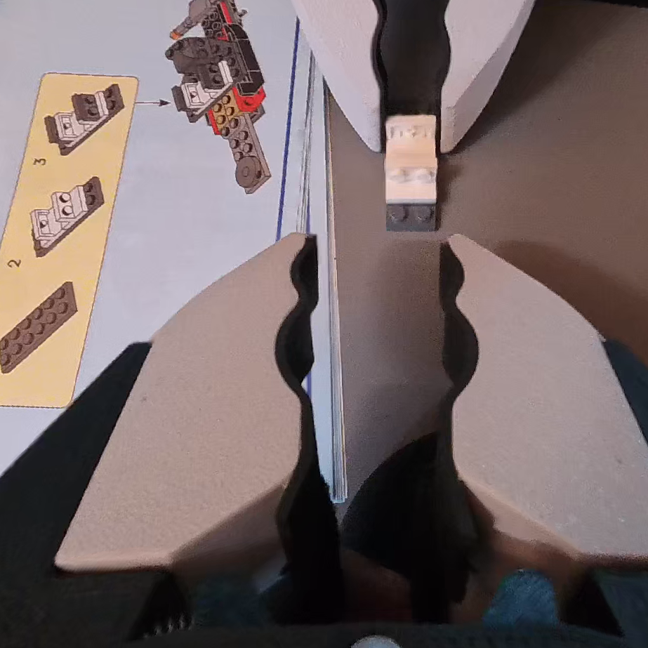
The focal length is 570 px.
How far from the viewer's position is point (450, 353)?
0.106m

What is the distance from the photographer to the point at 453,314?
99mm

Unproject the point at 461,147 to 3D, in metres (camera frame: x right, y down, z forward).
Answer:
(0.048, -0.061, 0.184)

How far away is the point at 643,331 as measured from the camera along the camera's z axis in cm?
16.0

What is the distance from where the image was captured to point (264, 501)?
71 mm

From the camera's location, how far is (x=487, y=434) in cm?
7.6

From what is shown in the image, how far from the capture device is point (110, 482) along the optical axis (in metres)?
0.076

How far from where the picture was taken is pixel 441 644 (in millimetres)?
53

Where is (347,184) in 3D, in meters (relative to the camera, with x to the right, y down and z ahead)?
(0.009, -0.047, 0.185)

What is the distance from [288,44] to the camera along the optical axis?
0.661 ft

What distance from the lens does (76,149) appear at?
7.88 inches
